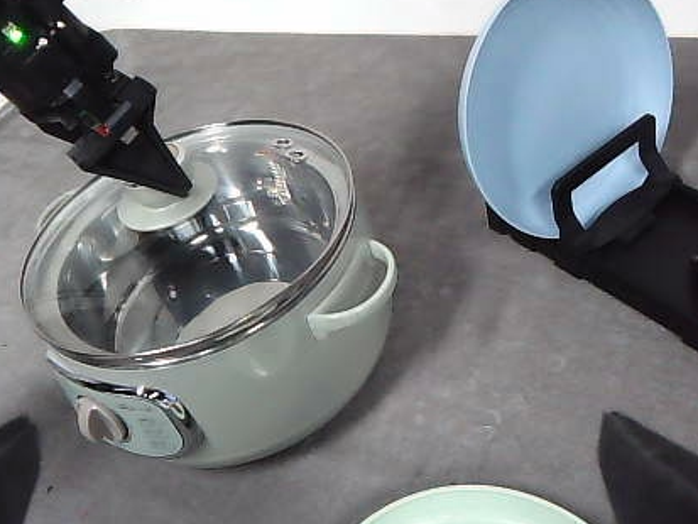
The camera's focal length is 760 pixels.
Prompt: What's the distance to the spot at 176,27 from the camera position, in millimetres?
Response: The camera is 1057mm from the spot at 176,27.

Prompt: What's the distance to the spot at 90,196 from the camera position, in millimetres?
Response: The camera is 579mm from the spot at 90,196.

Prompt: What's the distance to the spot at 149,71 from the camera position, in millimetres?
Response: The camera is 992mm from the spot at 149,71.

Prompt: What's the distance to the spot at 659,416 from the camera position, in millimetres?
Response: The camera is 501mm from the spot at 659,416.

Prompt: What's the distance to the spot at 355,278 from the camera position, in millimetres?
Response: The camera is 488mm from the spot at 355,278.

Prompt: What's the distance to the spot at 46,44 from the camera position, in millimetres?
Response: The camera is 391mm from the spot at 46,44.

